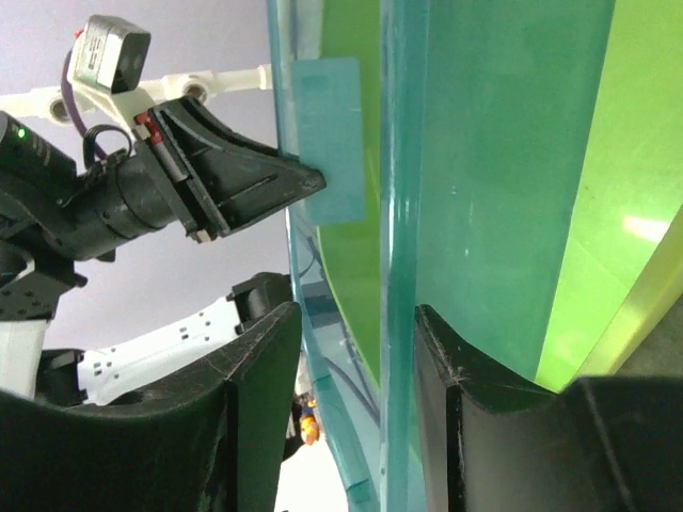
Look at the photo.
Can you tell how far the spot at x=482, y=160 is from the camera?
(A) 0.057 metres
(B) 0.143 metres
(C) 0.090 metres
B
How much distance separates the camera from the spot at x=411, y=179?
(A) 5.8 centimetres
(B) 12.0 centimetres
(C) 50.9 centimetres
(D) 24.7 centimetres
B
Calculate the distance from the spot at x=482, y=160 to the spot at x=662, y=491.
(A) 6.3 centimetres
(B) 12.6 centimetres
B
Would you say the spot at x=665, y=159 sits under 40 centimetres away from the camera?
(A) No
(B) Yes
B
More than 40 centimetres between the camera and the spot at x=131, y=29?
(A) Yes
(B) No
B
